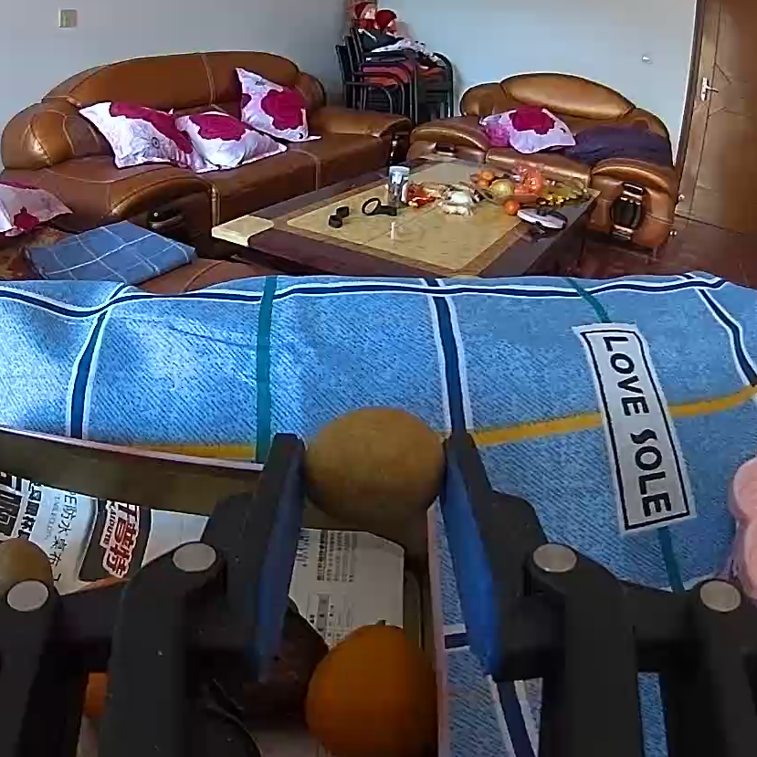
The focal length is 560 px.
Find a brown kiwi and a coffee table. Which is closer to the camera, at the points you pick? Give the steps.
Brown kiwi: at (375, 467), depth ≈ 10.6 cm
Coffee table: at (435, 220), depth ≈ 156.7 cm
Comparison: 10.6 < 156.7
Closer: brown kiwi
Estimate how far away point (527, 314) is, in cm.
24.9
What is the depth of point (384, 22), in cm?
366.2
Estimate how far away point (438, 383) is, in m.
0.23
